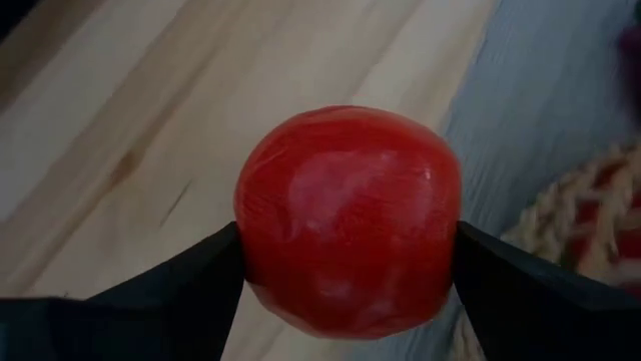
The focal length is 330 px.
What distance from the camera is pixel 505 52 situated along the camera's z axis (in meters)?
0.217

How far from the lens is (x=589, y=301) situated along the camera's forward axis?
60 millimetres

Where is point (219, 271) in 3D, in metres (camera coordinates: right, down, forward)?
(-0.026, 0.022, 0.080)

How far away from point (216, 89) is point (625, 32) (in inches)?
12.12

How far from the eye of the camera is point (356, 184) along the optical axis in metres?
0.085

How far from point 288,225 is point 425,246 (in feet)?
0.122

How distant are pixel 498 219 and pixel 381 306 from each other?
0.554 ft

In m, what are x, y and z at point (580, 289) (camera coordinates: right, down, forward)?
(0.051, 0.021, 0.064)

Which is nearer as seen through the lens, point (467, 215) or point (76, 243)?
point (76, 243)

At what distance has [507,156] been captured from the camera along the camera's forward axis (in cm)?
22.4

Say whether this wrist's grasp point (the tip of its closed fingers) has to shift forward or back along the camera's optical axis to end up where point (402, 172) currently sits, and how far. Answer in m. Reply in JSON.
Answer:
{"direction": "back", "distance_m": 0.024}

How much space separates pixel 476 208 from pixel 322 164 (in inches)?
6.53

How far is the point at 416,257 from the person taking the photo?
3.43 inches

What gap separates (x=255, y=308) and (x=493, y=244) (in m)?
0.132

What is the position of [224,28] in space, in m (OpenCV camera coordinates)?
(-0.049, -0.077, 0.162)

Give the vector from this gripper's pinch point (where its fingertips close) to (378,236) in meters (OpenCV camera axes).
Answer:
(0.004, -0.005, -0.024)

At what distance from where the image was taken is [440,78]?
0.660ft

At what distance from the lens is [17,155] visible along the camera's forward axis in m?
0.140

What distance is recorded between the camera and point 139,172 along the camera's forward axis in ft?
0.506

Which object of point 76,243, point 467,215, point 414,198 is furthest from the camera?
point 467,215

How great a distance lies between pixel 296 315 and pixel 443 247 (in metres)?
0.047

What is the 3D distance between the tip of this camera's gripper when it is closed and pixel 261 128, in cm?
8.8

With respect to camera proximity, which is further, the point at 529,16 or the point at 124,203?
the point at 529,16

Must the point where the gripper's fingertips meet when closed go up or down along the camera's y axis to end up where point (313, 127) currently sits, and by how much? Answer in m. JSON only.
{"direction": "up", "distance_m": 0.035}

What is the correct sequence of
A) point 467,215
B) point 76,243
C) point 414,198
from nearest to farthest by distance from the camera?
point 414,198, point 76,243, point 467,215

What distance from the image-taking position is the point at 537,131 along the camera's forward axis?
231 mm

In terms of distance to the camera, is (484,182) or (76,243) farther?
(484,182)
